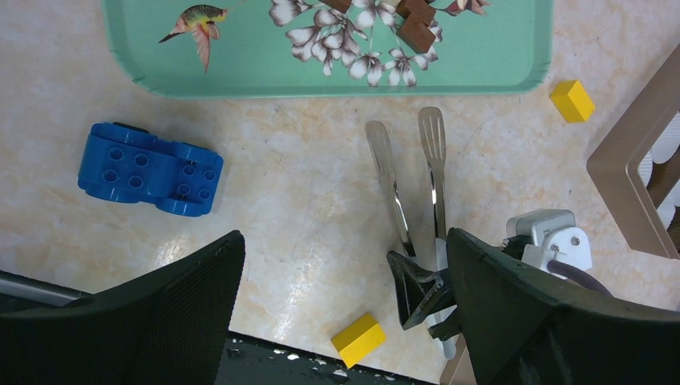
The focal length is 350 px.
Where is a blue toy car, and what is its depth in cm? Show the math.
Pixel: (152, 168)
Edge pixels: (141, 202), (158, 139)
Span in the image = sqrt((158 - 141)^2 + (202 - 139)^2) = 65 px
Actual span: about 5.0 cm
Distance = focal length * actual span / span in the image = 350 * 5.0 / 65 = 26.9 cm
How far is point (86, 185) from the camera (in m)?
0.253
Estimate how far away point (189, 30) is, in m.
0.278
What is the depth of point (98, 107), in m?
0.266
